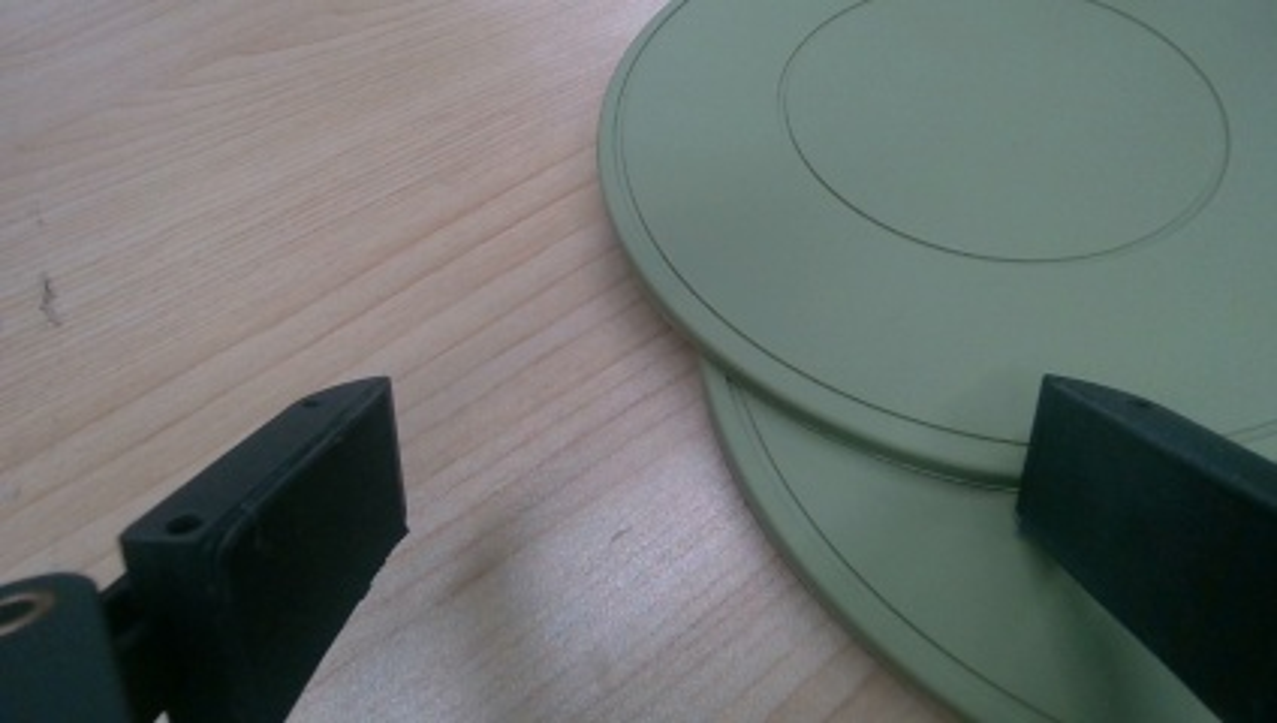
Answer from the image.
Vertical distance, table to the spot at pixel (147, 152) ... 0.0 in
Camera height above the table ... 4.5 in
